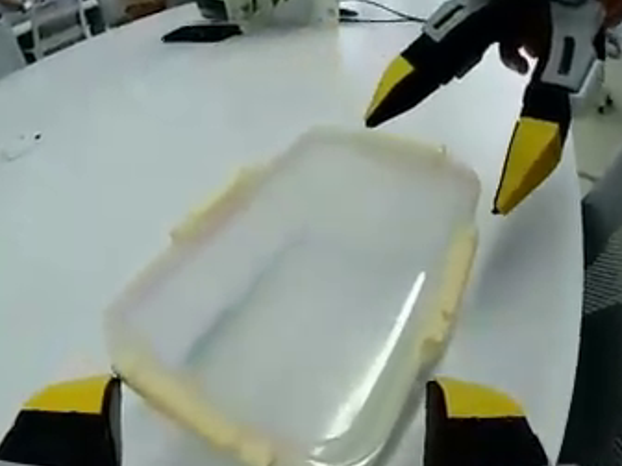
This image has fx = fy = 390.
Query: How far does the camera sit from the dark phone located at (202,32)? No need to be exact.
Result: 28 inches
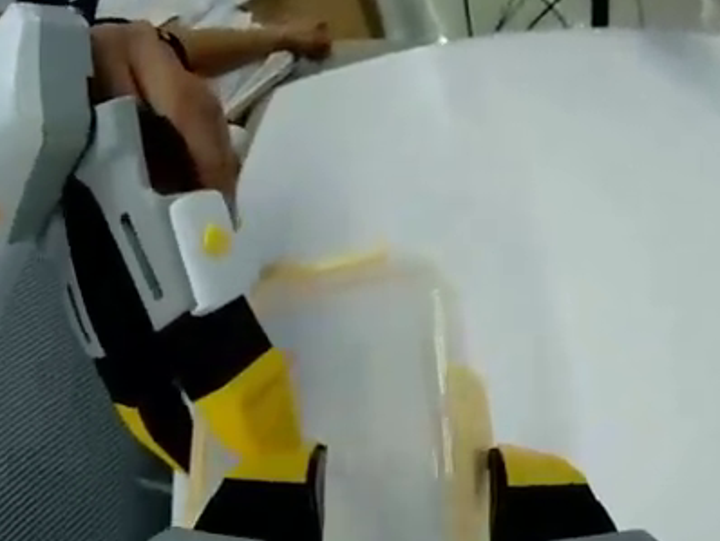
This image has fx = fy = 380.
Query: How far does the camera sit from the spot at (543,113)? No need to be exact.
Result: 11 inches
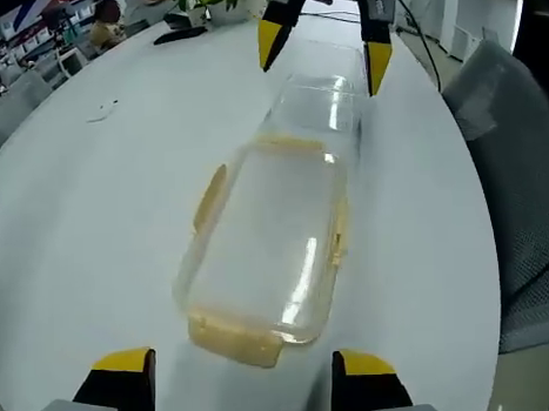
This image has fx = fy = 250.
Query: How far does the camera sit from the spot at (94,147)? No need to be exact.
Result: 11 inches
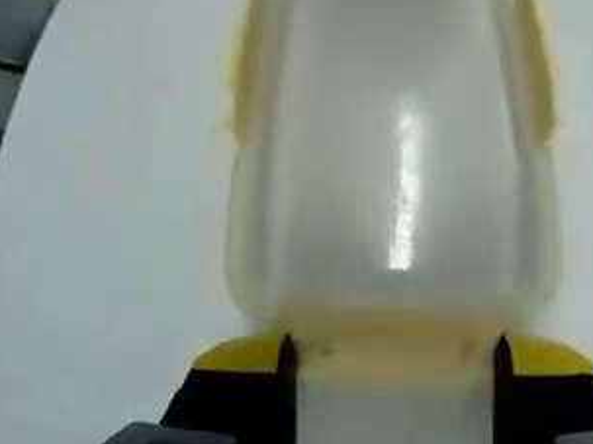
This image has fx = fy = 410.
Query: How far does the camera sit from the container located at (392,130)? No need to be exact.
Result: 5 inches
